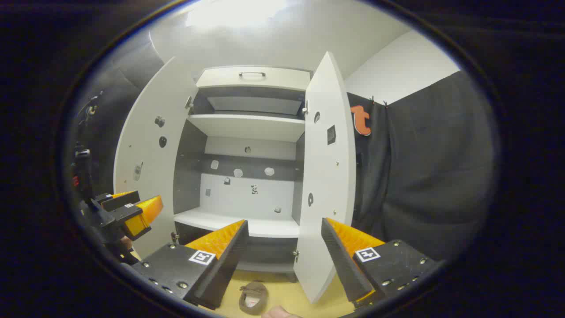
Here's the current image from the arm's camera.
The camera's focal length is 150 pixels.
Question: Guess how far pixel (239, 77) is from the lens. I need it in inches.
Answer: 19.2 inches

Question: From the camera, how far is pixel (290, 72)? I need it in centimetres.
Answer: 52.3 centimetres

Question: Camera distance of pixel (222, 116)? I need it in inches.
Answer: 19.1 inches

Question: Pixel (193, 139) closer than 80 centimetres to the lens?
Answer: yes

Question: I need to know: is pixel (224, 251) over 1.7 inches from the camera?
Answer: yes

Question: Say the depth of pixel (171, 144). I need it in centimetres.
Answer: 37.3 centimetres

